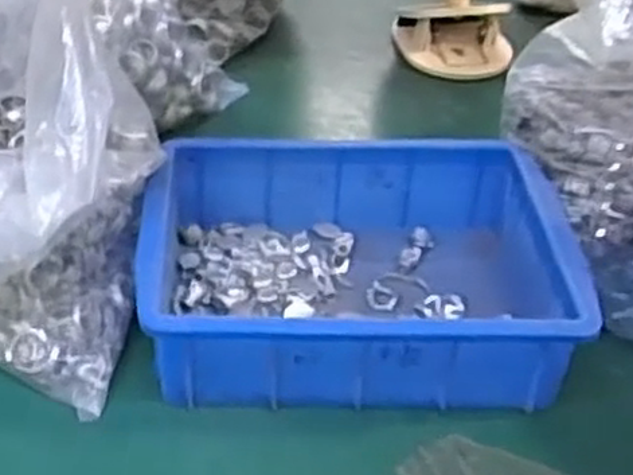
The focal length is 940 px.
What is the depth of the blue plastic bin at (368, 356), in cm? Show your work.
Edge pixels: (134, 273), (593, 281)
Real size ≈ 28.0 cm
Size in the image = √((593 − 134)² + (281 − 273)²) = 459 px
Depth = focal length × real size / size in the image = 940 × 28.0 / 459 = 57.3 cm
